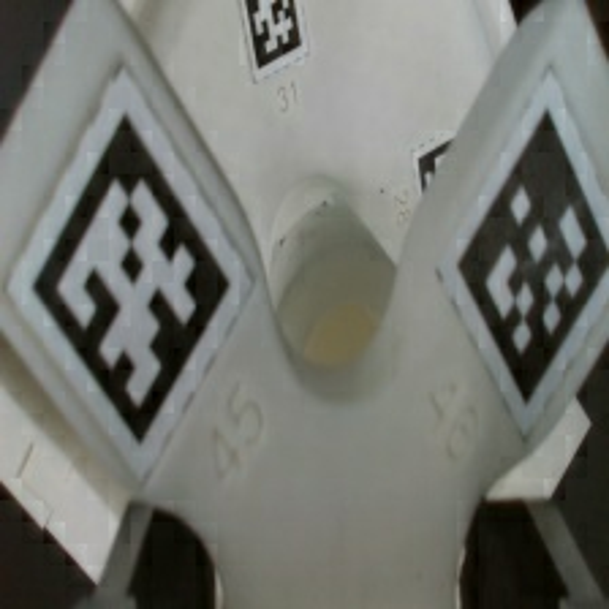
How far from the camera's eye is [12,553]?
0.681 ft

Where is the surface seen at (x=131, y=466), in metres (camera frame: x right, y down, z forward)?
(-0.027, 0.014, 0.066)

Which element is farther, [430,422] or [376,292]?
[376,292]

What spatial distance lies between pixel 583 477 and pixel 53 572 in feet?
0.904

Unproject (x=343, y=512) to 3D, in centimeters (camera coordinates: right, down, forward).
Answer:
(0.6, 2.1, 7.4)

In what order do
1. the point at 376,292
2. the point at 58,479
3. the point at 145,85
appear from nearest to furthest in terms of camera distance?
1. the point at 145,85
2. the point at 376,292
3. the point at 58,479

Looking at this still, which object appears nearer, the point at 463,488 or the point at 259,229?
the point at 463,488

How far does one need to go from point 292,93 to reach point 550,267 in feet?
0.457

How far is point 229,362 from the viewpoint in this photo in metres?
0.066

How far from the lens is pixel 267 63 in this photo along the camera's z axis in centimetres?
18.8

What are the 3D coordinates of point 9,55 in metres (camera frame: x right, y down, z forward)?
(-0.127, -0.059, 0.182)

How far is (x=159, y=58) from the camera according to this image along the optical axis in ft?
0.602

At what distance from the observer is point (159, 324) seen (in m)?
0.062

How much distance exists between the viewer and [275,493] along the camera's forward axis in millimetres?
72

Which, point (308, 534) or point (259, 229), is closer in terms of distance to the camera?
point (308, 534)

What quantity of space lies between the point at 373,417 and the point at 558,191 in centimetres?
3.5

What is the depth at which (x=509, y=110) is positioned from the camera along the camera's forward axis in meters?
0.064

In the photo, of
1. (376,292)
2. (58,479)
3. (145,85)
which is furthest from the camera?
(58,479)

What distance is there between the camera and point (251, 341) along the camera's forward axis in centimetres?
6.6

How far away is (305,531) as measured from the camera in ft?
0.241

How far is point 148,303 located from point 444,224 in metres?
0.045
